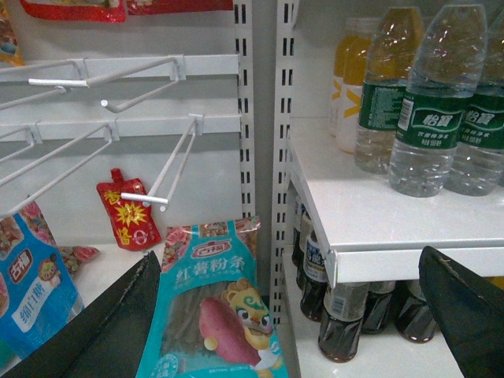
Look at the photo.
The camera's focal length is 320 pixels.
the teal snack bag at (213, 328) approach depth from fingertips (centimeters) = 21.2
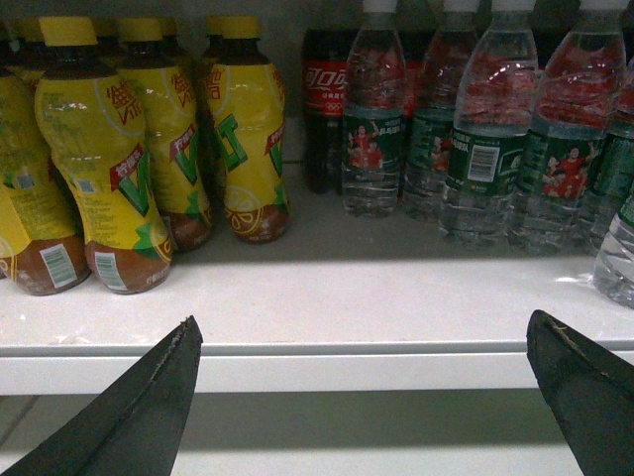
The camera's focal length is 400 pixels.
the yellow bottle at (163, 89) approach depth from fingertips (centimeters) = 26.0
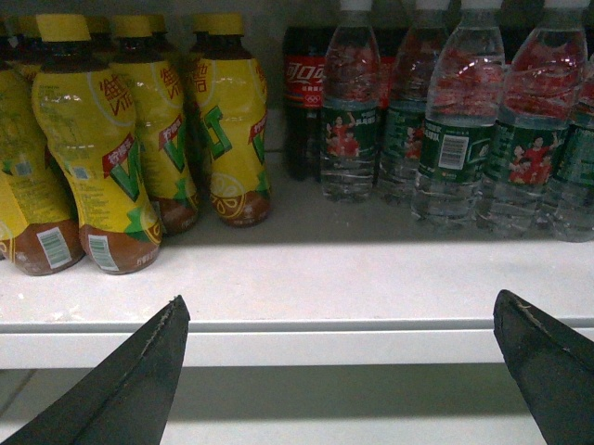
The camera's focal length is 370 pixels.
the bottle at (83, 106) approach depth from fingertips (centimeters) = 19.3
